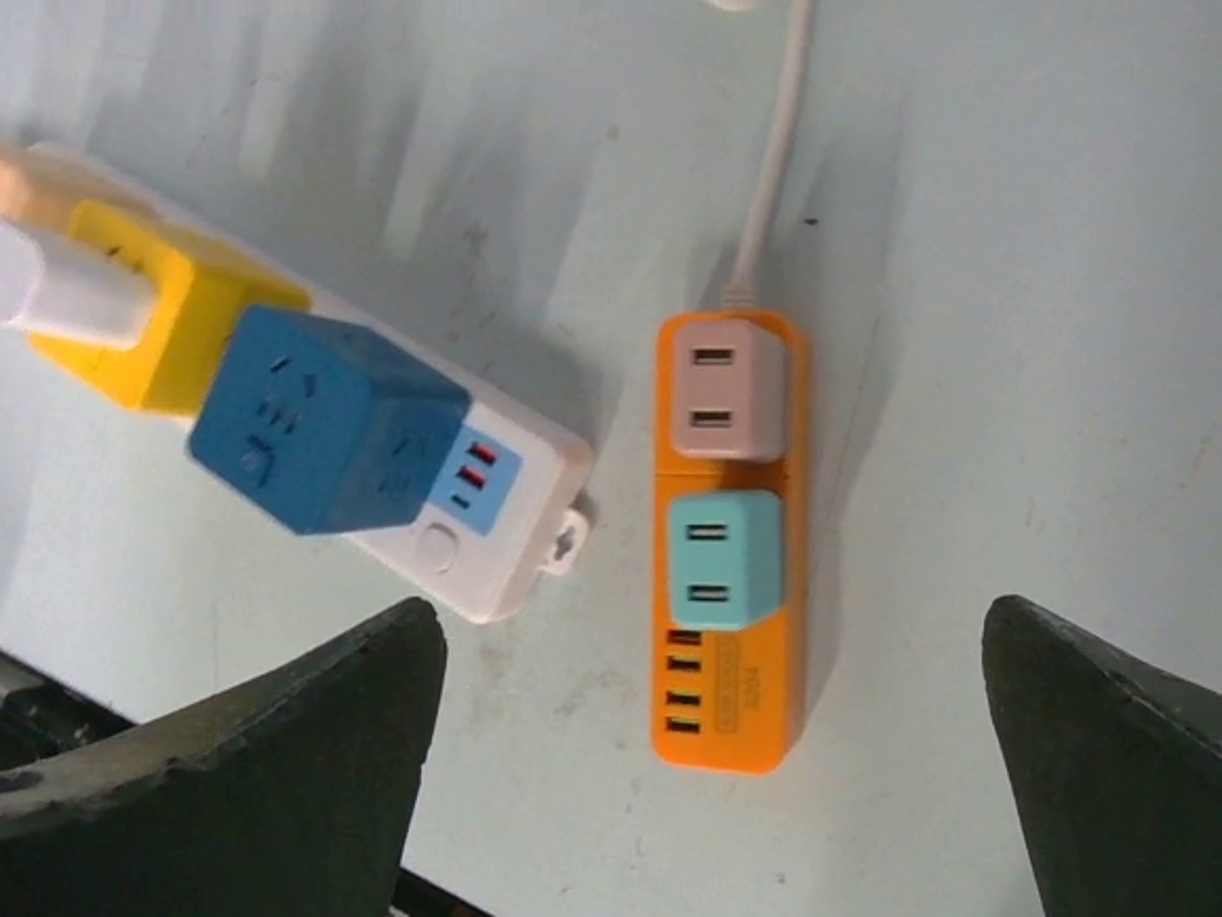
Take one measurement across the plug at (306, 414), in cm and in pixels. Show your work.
Real size ≈ 8.0 cm
Endpoints: (223, 363), (429, 490)
Apparent size = √((429 - 223)² + (490 - 363)²) = 242 px
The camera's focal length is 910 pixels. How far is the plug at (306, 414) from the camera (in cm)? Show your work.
Distance = focal length · real size / apparent size = 910 · 8.0 / 242 = 30.1 cm
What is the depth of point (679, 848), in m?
0.355
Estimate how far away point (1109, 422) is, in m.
0.301
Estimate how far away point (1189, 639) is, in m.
0.297
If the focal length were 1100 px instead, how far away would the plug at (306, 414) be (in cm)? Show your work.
Distance = focal length · real size / apparent size = 1100 · 8.0 / 242 = 36.4 cm
